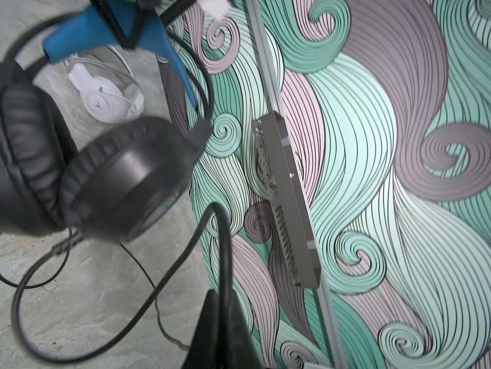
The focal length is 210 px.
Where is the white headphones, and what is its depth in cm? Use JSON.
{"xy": [112, 106], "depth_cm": 47.5}
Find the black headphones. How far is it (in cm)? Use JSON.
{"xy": [32, 187], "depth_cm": 11.9}
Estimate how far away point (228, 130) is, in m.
0.716
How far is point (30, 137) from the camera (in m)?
0.121
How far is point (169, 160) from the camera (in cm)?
14.4
